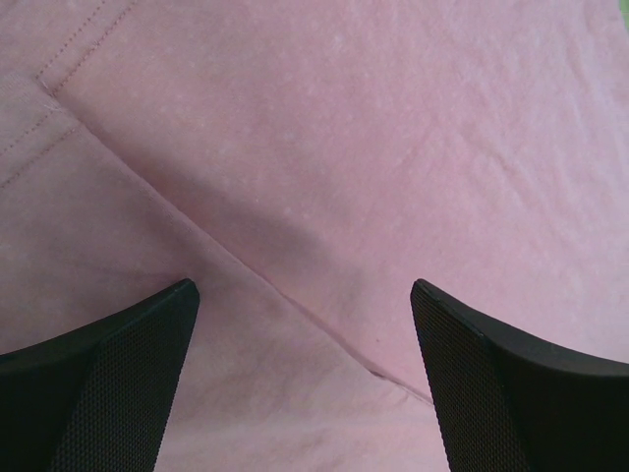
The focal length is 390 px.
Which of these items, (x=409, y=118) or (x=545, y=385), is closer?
(x=545, y=385)

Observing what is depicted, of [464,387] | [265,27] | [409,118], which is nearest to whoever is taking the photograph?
[464,387]

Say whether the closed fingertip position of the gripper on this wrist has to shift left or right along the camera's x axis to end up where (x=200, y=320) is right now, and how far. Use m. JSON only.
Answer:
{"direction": "left", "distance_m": 0.041}

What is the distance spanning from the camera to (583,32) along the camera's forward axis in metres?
0.23

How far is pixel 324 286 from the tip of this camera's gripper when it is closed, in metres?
0.03

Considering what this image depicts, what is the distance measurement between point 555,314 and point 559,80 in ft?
0.54

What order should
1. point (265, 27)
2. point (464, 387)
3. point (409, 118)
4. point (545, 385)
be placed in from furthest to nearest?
point (409, 118)
point (265, 27)
point (464, 387)
point (545, 385)

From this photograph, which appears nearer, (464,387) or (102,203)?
(464,387)

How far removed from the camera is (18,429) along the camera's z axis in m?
0.06

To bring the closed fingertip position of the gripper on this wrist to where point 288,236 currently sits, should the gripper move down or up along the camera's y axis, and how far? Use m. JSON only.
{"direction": "up", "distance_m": 0.021}

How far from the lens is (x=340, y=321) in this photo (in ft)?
0.62

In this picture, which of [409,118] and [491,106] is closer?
[409,118]

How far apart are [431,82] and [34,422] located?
19.5 centimetres

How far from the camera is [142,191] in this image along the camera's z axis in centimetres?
13.7

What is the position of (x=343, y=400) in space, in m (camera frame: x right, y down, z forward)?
(0.014, 0.084, 0.202)

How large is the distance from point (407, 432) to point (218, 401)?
0.409ft

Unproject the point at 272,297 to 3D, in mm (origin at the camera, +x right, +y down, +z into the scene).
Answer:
(-19, 25, 169)

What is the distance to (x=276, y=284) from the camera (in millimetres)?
170

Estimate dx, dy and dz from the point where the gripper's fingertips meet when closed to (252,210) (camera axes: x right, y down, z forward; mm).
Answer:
(-20, -31, 9)

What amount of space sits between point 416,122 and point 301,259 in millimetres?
88

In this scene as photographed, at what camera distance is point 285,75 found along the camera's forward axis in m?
0.15

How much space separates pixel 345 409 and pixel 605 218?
24.6 cm

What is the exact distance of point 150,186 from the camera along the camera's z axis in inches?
5.44

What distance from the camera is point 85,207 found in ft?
0.43

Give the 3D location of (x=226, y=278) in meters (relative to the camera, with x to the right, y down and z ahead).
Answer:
(-0.037, 0.015, 0.157)

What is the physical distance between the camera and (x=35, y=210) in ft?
0.41

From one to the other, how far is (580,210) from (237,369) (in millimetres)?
257
